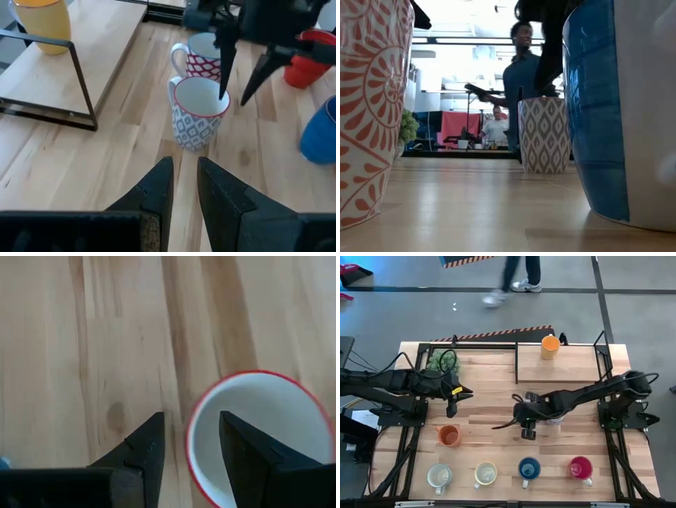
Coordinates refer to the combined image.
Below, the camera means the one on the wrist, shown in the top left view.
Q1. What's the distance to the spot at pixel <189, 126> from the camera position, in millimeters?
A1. Looks like 336 millimeters.

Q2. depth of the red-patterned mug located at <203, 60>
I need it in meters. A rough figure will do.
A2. The red-patterned mug located at <203, 60> sits about 0.40 meters away.

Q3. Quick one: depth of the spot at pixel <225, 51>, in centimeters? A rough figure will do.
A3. Around 27 centimeters.

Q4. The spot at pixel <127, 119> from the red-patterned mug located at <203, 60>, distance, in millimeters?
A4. ~176 millimeters

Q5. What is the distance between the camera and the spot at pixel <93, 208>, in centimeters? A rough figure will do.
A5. Roughly 33 centimeters.

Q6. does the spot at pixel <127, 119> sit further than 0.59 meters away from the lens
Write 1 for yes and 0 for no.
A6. 0

